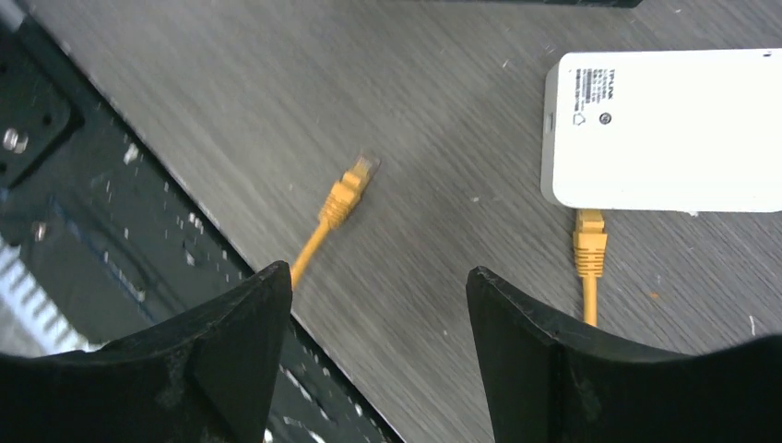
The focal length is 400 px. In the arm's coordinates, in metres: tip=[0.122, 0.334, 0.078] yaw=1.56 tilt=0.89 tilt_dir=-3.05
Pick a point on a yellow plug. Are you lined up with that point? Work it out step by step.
Yellow plug: pixel (590, 237)
Going straight down, the gripper lands at: (395, 261)
Offset right in the picture ≈ 0.096 m
Offset up in the picture ≈ 0.013 m
Picture right, in the arm's axes = (cos(yaw), sin(yaw)) = (cos(1.56), sin(1.56)) = (0.011, 1.000)
Picture up, in the arm's axes = (-sin(yaw), cos(yaw)) = (-1.000, 0.011)
Move = offset right · picture right + offset up · picture up = 0.096 · (0.011, 1.000) + 0.013 · (-1.000, 0.011) = (-0.012, 0.096) m
New position = tip + move = (0.122, 0.334) + (-0.012, 0.096) = (0.110, 0.430) m
Length of the move = √((-0.012)² + 0.096²) = 0.097 m
Lined up (within 0.02 m)? 0.097 ≥ 0.02, so no
